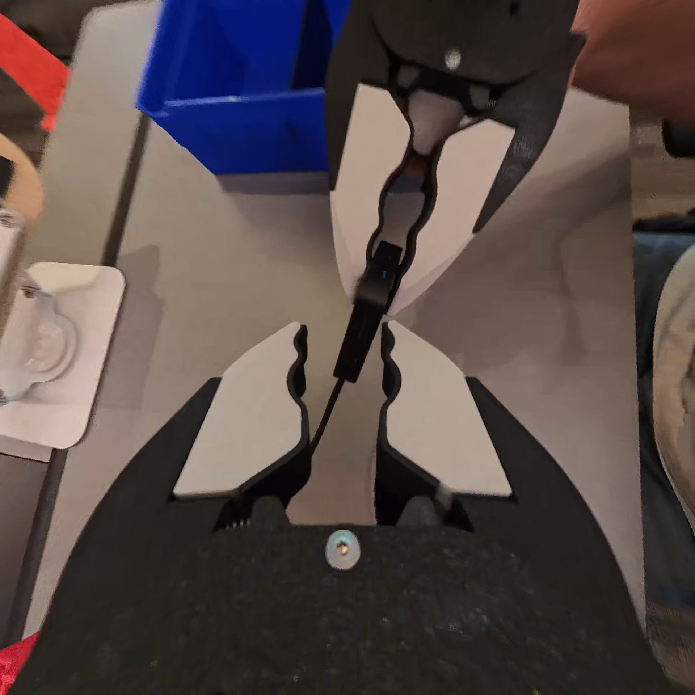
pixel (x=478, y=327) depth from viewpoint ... 28.5 centimetres.
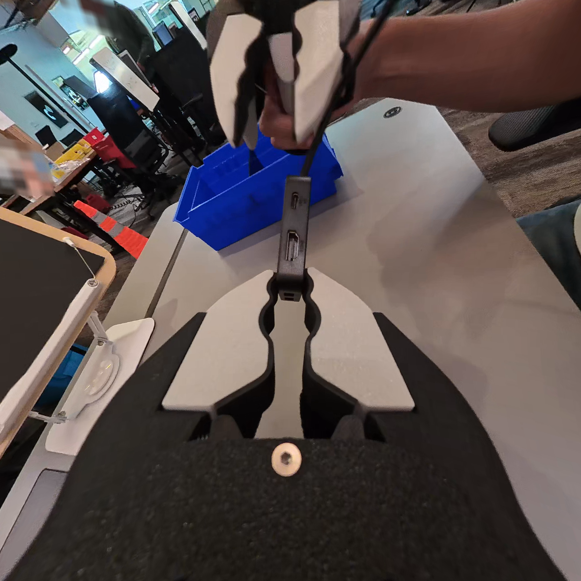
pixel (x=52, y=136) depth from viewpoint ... 360.5 centimetres.
